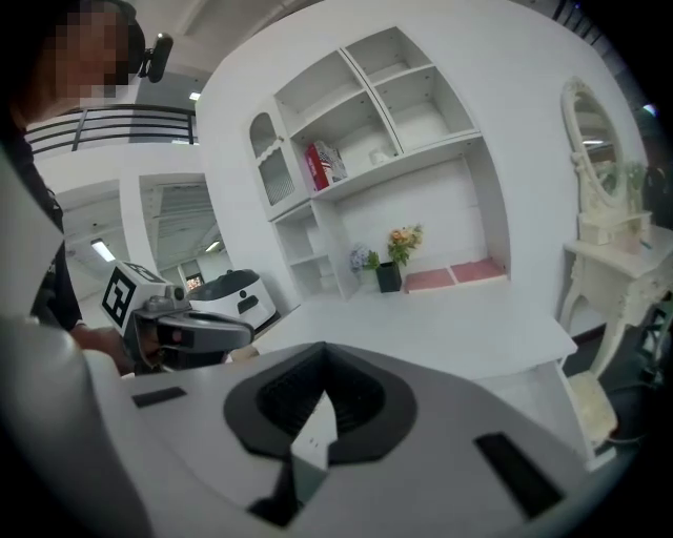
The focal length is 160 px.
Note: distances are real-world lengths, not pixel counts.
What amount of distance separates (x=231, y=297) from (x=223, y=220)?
1.03m

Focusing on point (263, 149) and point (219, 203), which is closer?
point (263, 149)

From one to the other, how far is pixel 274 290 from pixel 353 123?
1326 millimetres

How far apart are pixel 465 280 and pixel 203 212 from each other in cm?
387.6

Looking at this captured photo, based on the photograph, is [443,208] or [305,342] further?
[443,208]

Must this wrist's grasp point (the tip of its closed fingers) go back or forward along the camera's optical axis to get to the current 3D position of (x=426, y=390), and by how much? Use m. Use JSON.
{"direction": "back", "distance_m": 0.056}

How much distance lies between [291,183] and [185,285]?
5194 mm

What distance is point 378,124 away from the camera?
60.4 cm

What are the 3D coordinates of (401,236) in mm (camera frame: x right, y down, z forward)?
(272, -124, 571)

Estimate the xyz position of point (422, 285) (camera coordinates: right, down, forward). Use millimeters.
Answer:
(395, 69, 623)

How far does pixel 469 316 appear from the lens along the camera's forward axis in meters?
0.36

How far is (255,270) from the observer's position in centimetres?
142.9

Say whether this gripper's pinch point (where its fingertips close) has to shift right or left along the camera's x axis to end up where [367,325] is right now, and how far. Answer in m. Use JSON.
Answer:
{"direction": "right", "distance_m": 0.136}

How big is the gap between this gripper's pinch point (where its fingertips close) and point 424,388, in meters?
0.07

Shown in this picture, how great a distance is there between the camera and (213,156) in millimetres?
1237

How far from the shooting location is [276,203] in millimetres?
753

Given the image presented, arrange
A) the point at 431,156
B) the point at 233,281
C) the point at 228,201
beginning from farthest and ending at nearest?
1. the point at 228,201
2. the point at 233,281
3. the point at 431,156

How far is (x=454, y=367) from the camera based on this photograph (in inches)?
9.85

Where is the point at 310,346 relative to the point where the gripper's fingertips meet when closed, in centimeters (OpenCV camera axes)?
(-0.7, 0.2, -0.1)

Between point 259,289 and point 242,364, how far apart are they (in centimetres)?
114.0

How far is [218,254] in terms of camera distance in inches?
155.90

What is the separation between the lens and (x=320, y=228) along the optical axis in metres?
0.70

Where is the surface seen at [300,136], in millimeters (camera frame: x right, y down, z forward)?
(-140, -626, 608)

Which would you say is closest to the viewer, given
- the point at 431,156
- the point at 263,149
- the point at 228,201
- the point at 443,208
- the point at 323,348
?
the point at 323,348

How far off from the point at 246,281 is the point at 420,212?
3.710 ft

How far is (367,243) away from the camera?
0.86 meters
